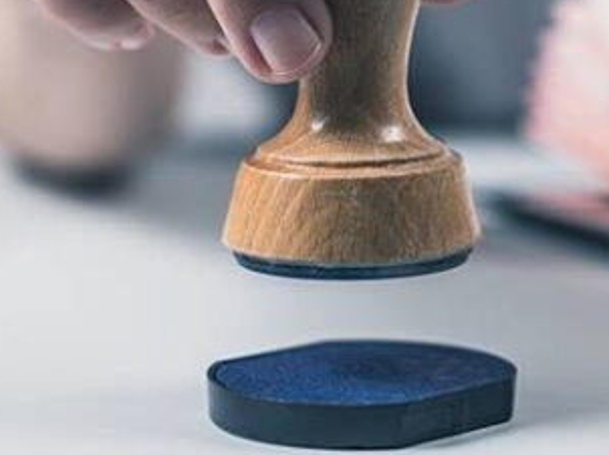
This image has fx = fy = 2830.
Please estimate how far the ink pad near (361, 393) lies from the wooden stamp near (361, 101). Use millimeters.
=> 59
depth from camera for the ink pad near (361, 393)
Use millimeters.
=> 563
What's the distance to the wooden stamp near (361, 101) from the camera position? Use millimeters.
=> 574
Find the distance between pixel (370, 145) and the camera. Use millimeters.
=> 566
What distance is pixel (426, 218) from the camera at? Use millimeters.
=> 557
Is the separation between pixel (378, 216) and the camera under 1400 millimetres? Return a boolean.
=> true
